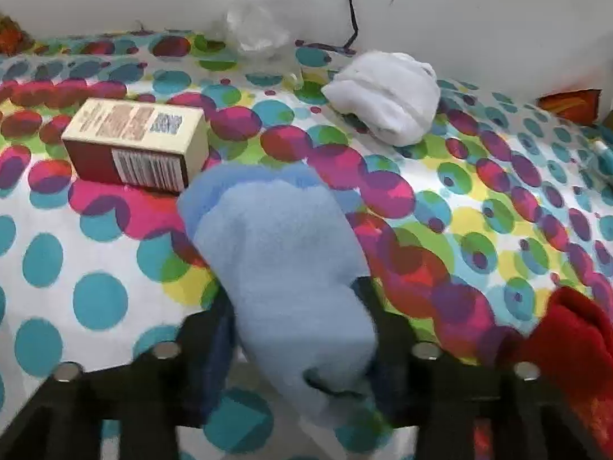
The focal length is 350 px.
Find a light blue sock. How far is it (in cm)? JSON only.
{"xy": [284, 254], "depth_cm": 9.7}
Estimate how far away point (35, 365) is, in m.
0.090
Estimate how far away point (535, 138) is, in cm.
23.3
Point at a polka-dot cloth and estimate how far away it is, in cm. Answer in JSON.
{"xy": [38, 271], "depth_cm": 11.3}
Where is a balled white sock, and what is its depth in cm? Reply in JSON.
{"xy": [386, 102], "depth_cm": 16.3}
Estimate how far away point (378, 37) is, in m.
0.237
